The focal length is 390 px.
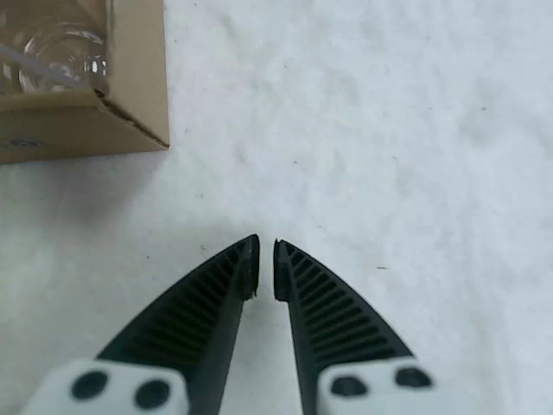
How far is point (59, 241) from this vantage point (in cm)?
17.0

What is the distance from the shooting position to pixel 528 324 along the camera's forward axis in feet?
0.539

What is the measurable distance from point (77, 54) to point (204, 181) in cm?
8.5

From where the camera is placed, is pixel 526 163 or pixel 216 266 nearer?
pixel 216 266

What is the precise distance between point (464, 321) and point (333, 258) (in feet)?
0.202

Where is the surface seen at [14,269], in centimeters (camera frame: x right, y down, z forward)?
(-11.7, 2.7, 17.0)

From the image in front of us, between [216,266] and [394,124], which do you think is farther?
[394,124]

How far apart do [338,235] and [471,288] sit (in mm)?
61

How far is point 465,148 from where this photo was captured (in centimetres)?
17.4

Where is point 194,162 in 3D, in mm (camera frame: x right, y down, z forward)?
(-40, -20, 175)

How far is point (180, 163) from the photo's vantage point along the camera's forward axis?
6.87 inches

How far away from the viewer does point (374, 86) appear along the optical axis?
0.180 metres

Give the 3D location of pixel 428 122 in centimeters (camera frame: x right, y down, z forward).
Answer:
(6.6, -3.9, 17.7)

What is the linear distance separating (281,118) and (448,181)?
0.261 ft

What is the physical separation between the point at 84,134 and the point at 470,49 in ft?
0.544

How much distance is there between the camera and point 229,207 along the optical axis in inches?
6.80

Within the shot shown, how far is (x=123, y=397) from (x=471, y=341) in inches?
5.81

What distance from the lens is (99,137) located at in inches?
5.56

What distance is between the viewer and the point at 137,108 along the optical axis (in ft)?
0.435

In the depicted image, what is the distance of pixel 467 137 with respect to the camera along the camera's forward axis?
175 millimetres
